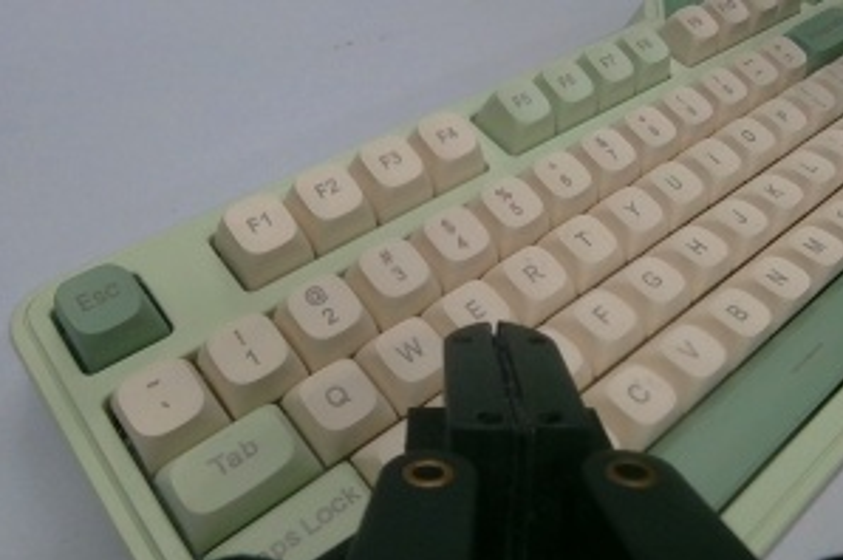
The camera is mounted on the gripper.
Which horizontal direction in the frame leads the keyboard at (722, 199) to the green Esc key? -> Left.
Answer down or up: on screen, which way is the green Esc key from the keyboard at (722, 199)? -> Down.
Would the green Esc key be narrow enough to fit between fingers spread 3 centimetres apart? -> Yes.
